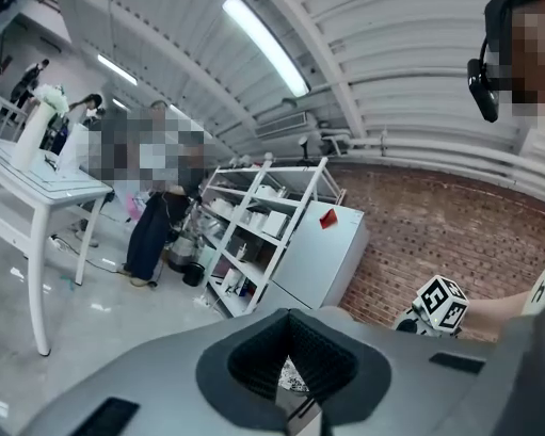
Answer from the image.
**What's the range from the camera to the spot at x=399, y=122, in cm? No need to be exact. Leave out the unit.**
149

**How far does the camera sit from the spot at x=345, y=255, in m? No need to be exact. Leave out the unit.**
1.10

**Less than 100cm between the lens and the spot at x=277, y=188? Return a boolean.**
false

